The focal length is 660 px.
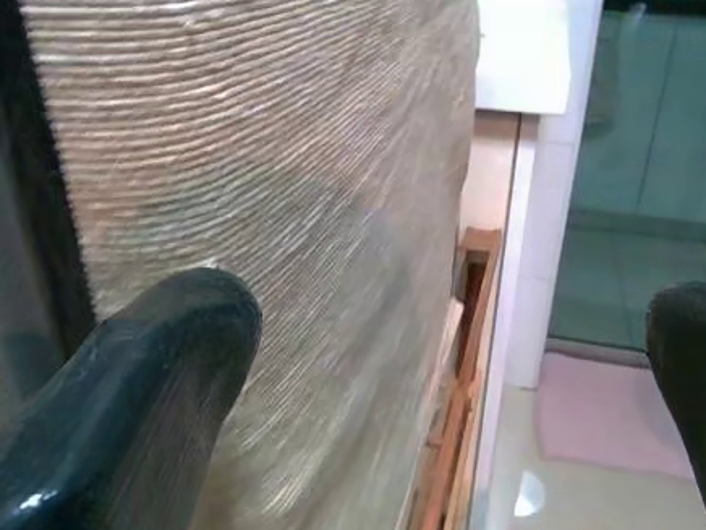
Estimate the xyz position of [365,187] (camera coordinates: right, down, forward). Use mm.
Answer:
(4, -22, 190)

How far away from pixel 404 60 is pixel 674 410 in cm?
14.9

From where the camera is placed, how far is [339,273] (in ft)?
0.589

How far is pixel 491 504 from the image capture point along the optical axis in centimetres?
111.0

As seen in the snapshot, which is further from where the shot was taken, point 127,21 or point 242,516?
point 242,516

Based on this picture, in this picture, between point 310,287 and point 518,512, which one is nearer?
point 310,287

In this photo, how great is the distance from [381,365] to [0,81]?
0.557ft

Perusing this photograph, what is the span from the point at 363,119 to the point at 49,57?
97 millimetres

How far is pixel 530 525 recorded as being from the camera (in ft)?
3.530

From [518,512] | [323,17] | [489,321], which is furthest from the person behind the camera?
[518,512]

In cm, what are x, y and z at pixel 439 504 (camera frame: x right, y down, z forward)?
(5.2, 14.2, 38.8)

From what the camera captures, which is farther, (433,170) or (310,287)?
(433,170)

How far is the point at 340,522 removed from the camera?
218 mm

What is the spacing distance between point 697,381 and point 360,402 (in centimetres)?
14.5

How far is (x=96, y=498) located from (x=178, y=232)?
0.194 feet

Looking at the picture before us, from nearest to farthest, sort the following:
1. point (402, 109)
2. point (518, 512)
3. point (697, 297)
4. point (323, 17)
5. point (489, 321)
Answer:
point (697, 297) → point (323, 17) → point (402, 109) → point (489, 321) → point (518, 512)

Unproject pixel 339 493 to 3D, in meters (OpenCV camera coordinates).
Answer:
(-0.004, 0.073, 0.212)

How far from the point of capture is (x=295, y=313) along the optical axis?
15.4 centimetres

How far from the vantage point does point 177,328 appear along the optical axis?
0.079m

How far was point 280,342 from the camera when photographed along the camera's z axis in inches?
5.86

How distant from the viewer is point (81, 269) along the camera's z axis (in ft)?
0.361

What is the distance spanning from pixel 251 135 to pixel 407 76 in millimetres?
108

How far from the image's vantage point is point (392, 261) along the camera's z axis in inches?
9.20
